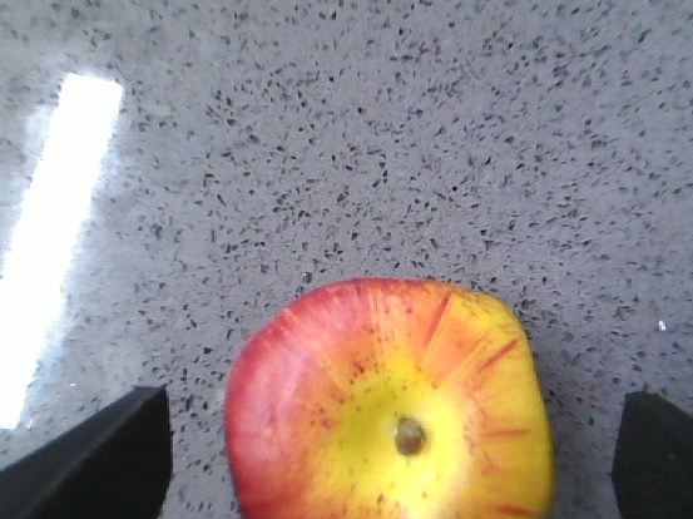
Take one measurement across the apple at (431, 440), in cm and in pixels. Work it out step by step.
Real size ≈ 6.1 cm
Edges: (227, 440), (550, 440)
Size in pixels = 550 - 227 = 323 px
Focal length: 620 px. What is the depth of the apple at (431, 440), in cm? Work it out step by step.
Depth = focal length × real size / size in pixels = 620 × 6.1 / 323 = 11.7 cm
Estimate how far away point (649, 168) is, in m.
0.191
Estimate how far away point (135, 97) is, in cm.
18.3
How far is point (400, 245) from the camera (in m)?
0.183
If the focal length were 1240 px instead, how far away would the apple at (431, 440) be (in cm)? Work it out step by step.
Depth = focal length × real size / size in pixels = 1240 × 6.1 / 323 = 23.4 cm
